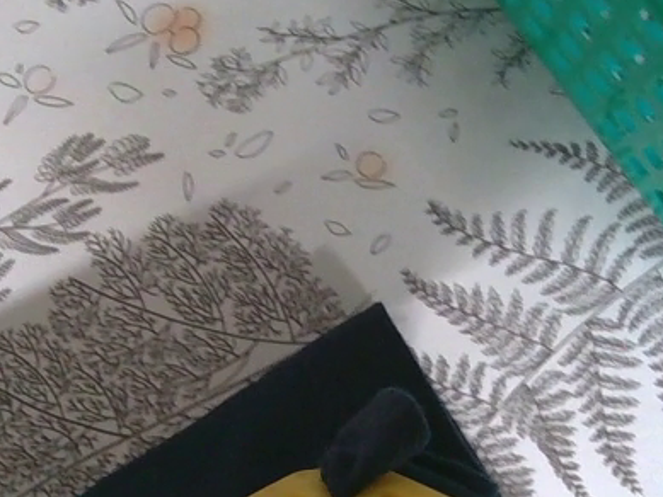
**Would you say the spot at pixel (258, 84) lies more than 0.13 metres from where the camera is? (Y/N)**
Y.

